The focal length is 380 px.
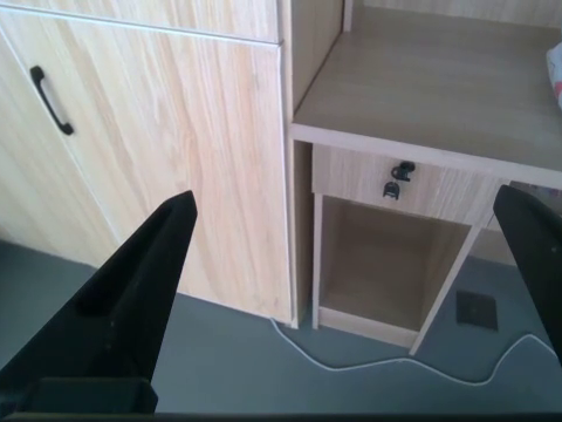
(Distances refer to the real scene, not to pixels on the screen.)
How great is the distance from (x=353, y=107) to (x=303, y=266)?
0.407m

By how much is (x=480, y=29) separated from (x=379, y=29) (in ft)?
0.633

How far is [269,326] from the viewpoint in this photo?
1.032 meters

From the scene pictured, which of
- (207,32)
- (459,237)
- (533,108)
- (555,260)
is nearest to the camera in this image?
(555,260)

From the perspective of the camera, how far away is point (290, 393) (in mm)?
925

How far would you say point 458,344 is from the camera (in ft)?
3.188

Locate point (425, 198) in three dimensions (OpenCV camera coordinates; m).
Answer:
(0.219, -0.018, 0.565)

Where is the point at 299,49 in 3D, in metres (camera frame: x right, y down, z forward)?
(0.025, -0.211, 0.505)

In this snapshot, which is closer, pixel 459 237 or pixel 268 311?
pixel 459 237

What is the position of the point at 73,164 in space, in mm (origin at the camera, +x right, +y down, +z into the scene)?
(-394, -87, 755)

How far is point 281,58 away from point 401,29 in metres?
0.356

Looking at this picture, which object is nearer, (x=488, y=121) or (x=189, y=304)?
(x=488, y=121)

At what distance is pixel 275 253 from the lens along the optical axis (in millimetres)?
764

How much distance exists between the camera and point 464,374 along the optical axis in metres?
0.924

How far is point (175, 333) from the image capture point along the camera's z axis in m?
1.035

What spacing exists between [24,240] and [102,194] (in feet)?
1.536

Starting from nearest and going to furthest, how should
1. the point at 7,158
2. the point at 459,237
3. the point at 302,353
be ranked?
1. the point at 459,237
2. the point at 7,158
3. the point at 302,353

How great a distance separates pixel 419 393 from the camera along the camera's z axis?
0.907m

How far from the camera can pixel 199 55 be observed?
1.648 feet

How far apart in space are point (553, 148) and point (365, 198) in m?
0.264

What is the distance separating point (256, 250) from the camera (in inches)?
30.38

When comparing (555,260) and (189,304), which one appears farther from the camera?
(189,304)

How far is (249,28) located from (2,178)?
2.376 feet
